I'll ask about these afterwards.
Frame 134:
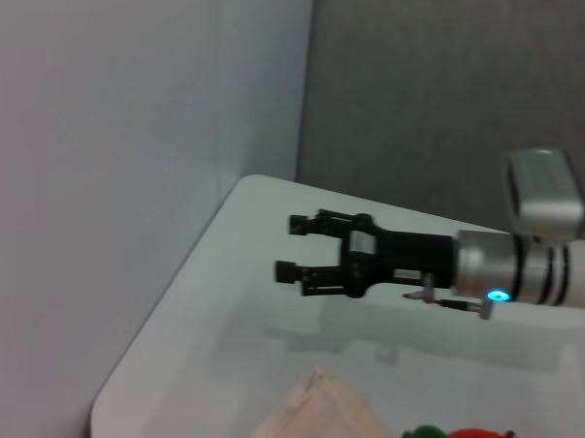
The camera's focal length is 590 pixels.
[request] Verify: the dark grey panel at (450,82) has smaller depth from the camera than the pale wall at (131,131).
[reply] nope
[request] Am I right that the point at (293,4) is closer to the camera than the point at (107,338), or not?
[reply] nope
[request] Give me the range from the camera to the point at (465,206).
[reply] The point at (465,206) sits about 1129mm away.
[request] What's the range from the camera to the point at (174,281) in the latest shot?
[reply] Approximately 633mm.
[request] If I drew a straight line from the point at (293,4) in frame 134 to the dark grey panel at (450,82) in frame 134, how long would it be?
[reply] Roughly 309mm in a straight line.
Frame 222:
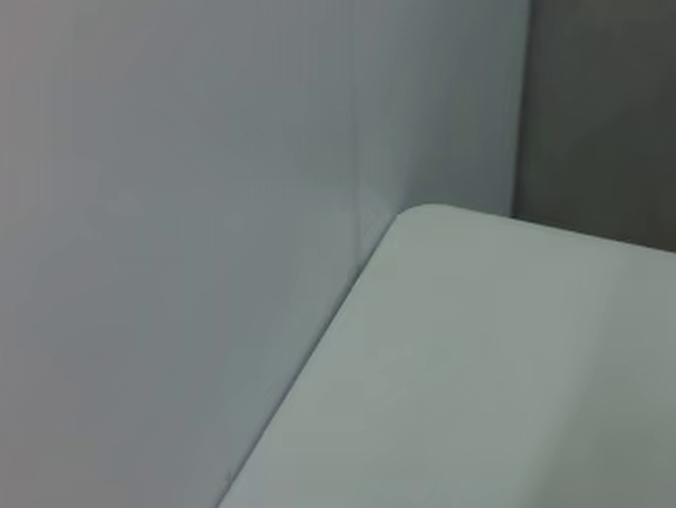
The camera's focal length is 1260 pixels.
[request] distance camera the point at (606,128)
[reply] Roughly 1132mm.
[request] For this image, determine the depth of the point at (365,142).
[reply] Roughly 736mm from the viewpoint.
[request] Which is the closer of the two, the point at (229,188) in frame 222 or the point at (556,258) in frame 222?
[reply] The point at (229,188) in frame 222 is nearer.
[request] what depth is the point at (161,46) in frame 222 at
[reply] It's 482mm away.
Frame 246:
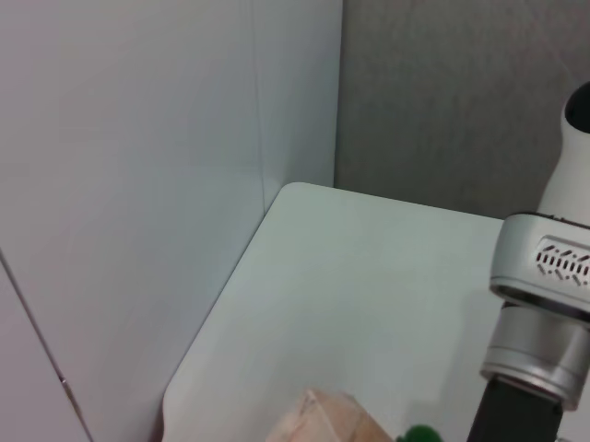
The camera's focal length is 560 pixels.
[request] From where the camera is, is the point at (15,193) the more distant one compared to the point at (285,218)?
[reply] nope
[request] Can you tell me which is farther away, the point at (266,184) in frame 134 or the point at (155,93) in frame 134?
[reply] That would be the point at (266,184) in frame 134.
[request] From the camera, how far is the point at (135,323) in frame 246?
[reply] The depth is 483mm.
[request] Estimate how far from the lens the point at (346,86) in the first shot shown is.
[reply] Looks like 1035mm.
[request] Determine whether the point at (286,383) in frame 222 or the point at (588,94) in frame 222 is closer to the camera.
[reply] The point at (286,383) in frame 222 is the nearer one.
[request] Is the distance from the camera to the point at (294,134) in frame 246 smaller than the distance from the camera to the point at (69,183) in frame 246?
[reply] nope
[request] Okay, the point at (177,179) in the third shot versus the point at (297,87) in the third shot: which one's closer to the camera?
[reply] The point at (177,179) in the third shot is closer to the camera.
